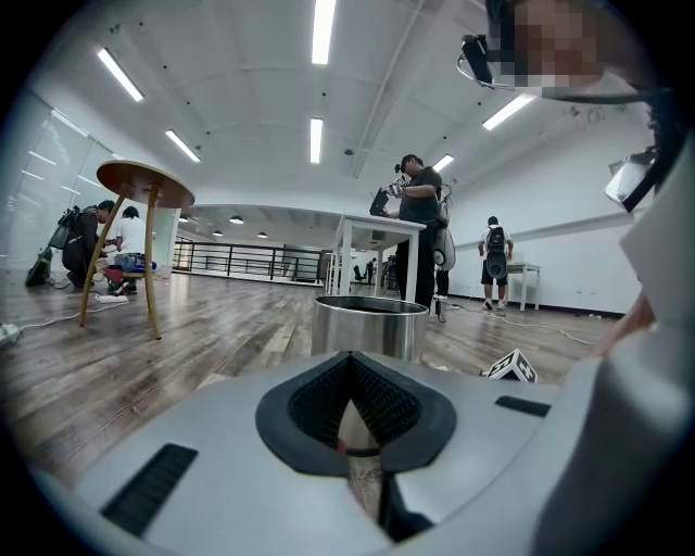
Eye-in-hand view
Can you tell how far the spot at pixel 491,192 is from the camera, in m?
2.9 m.
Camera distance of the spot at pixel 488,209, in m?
3.1 m.
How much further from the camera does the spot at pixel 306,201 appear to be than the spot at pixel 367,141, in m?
1.1 m.
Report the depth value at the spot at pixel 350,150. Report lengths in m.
2.8 m.
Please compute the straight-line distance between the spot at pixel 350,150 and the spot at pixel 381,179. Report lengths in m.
2.0 m.
